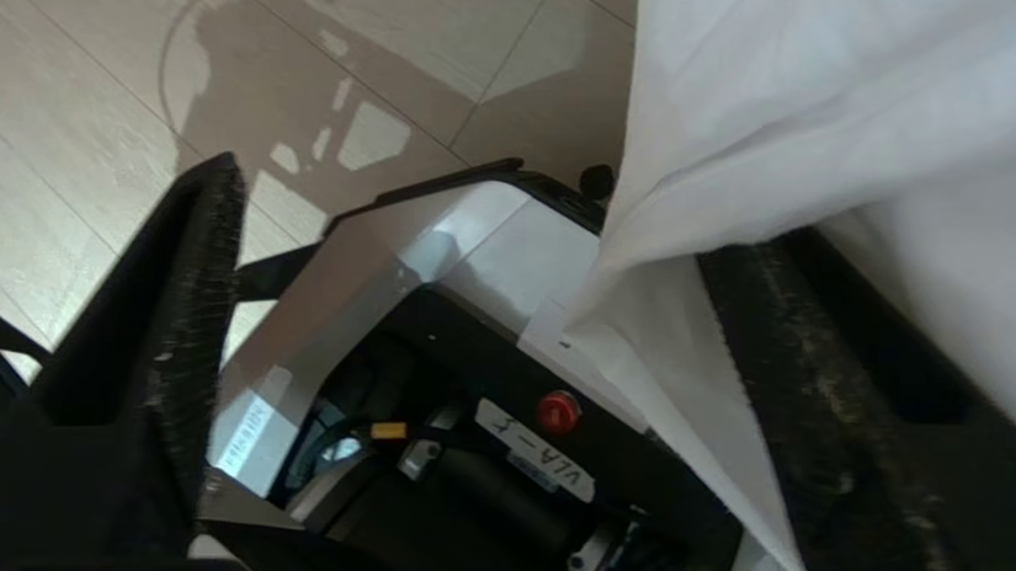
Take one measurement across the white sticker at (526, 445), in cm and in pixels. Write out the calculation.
Physical span ~ 9.3 cm
Edge pixels: (476, 408), (593, 495)
Span in pixels = sqrt((593 - 476)**2 + (495 - 408)**2) = 146 px
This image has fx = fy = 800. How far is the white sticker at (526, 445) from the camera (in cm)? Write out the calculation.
Distance = focal length * physical span / span in pixels = 800 * 9.3 / 146 = 51.0 cm
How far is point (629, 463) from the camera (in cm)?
49.8
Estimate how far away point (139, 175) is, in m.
1.057
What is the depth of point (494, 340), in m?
0.536
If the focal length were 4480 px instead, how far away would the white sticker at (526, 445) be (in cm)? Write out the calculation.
Distance = focal length * physical span / span in pixels = 4480 * 9.3 / 146 = 285.4 cm
